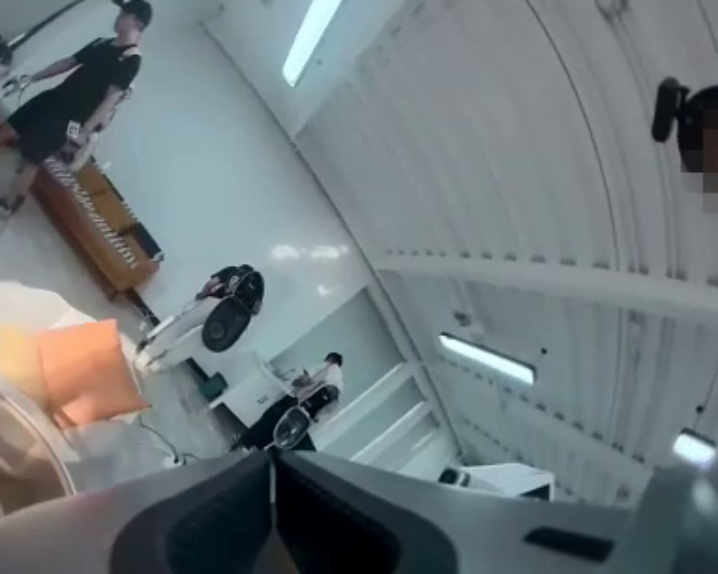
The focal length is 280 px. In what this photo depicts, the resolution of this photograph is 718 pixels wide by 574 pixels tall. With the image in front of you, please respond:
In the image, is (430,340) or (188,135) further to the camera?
(430,340)

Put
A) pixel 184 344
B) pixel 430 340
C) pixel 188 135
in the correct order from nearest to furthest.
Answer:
pixel 184 344 < pixel 188 135 < pixel 430 340

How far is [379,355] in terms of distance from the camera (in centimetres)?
434.8

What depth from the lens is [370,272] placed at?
157.79 inches

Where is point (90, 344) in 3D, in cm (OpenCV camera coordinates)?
(-116.2, 24.5, 86.2)

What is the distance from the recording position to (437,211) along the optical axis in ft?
8.49

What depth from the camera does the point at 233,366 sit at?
3.13 m

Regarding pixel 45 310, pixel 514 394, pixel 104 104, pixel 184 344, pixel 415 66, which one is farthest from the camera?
pixel 514 394

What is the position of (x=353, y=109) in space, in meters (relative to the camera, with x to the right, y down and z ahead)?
(0.026, -1.634, 2.471)

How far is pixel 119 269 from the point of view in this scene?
6.389 ft

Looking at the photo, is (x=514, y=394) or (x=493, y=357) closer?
(x=493, y=357)

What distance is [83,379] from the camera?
0.72 metres

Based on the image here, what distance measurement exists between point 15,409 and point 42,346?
635 mm

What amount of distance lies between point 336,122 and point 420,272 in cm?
177.4

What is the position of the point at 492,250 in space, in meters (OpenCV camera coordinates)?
(1.110, -0.305, 2.406)

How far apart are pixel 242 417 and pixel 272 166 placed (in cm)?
303.3

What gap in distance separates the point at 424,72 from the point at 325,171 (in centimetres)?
184.2

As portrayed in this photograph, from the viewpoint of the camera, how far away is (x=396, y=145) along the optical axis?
240.8 centimetres

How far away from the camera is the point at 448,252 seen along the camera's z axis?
9.243 feet

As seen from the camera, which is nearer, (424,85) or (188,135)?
(424,85)

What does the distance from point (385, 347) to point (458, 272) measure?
2042 mm

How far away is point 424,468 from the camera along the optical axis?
4.73 meters

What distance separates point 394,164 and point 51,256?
3.10 metres
